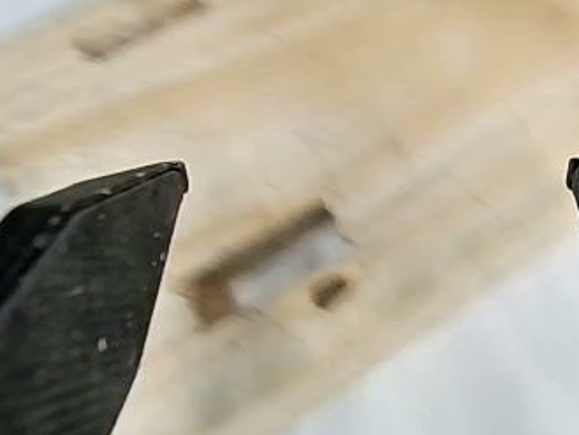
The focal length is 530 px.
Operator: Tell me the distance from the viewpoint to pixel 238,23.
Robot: 195mm
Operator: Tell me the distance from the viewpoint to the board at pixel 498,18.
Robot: 166mm
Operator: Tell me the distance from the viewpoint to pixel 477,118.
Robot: 153mm
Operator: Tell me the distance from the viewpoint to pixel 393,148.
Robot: 156mm
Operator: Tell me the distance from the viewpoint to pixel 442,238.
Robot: 144mm
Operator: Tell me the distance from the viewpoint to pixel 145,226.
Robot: 90mm
